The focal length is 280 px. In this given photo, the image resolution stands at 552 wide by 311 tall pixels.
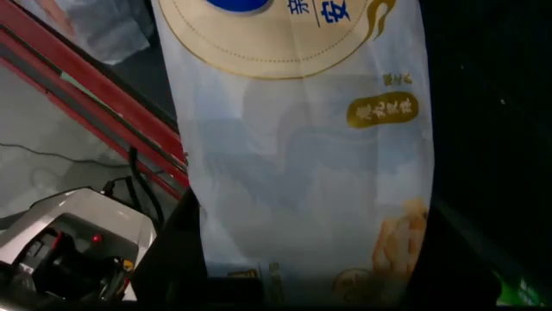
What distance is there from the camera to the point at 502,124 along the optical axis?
385 millimetres

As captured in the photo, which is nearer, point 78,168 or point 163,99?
point 163,99

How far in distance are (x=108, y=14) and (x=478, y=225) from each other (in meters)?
0.49

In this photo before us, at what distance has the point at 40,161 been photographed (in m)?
1.12

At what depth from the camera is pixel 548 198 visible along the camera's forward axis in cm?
38.6

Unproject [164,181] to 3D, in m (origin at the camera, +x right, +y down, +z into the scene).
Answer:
(-0.411, 0.102, 1.090)

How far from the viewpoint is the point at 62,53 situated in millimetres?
328

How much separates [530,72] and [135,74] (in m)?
0.47

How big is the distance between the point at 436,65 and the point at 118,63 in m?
0.41

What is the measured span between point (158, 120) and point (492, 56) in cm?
41.7

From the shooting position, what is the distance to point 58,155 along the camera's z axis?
1.14m

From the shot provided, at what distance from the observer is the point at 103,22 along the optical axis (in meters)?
0.27

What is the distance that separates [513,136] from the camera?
38.6 centimetres

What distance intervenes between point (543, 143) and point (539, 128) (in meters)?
0.02

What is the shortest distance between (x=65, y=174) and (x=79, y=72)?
39.92 inches

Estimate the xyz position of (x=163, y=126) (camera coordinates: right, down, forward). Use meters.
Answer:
(-0.122, -0.032, 0.321)

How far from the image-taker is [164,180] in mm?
1090

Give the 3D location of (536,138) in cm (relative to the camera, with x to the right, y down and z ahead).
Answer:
(36.4, -2.3, 38.5)

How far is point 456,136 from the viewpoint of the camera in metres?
0.38

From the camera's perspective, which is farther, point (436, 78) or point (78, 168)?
point (78, 168)
